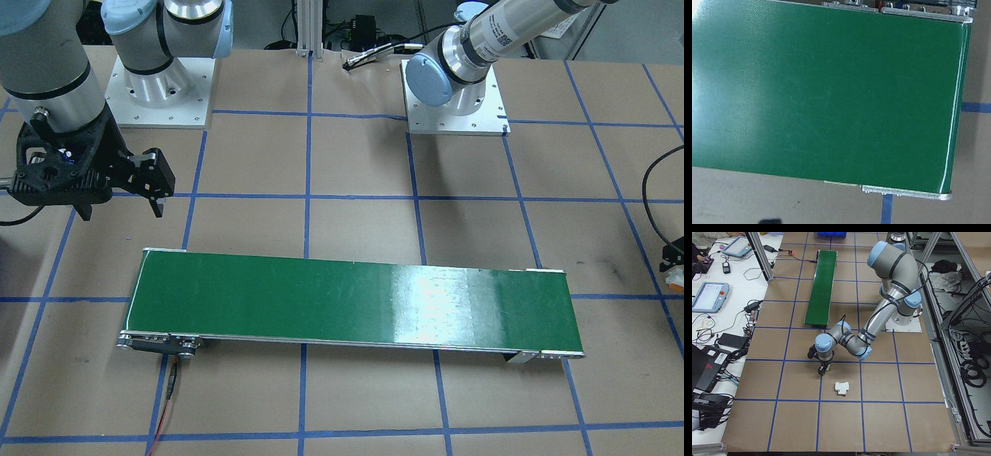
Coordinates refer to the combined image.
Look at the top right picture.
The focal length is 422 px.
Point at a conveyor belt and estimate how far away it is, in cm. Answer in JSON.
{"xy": [765, 97], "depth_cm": 36.9}
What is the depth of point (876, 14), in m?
0.361
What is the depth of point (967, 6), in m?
0.359
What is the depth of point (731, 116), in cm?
36.9
